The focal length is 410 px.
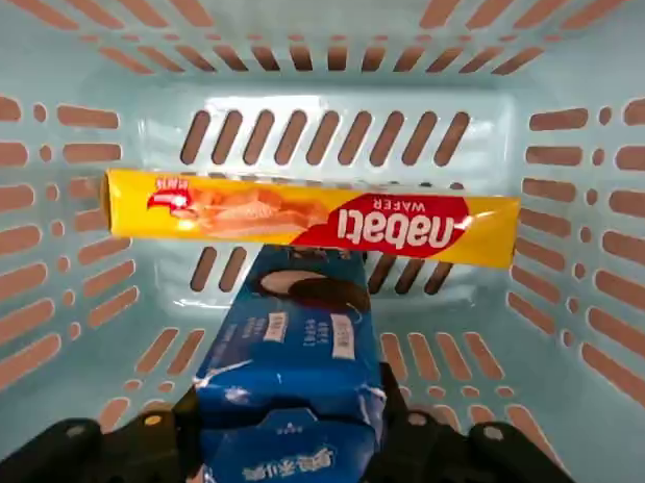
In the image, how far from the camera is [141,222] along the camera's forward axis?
188 mm

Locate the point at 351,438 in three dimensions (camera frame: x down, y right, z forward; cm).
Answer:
(5.7, 0.8, 11.5)

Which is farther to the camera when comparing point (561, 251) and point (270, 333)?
point (561, 251)

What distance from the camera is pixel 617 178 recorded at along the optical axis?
0.181 m

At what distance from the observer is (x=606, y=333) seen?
0.187 m

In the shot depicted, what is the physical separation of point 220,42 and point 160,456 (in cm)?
17.7

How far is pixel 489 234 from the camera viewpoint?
0.190 meters

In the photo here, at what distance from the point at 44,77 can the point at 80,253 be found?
9.2 centimetres

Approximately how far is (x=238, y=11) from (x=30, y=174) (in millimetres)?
124

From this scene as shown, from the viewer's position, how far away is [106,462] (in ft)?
0.314

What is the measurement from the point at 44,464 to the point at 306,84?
238mm

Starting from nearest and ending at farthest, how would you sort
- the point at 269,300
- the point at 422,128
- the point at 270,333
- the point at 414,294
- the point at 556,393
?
the point at 270,333, the point at 269,300, the point at 556,393, the point at 422,128, the point at 414,294

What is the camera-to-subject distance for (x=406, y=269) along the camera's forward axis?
11.63 inches

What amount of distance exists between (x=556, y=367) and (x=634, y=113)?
0.433 ft

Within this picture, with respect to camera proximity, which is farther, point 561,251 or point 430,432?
point 561,251

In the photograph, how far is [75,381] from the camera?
21.3cm

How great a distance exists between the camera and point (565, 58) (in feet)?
0.648

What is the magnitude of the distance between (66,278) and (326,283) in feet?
0.476

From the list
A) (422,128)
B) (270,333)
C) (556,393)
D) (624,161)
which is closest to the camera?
(270,333)

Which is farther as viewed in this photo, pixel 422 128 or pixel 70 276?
pixel 422 128

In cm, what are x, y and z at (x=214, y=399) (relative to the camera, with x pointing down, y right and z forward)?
(4.6, -3.2, 11.7)

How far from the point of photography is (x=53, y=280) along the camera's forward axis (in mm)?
207

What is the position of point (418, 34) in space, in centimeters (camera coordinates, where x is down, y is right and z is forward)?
(-9.2, 4.3, 18.0)
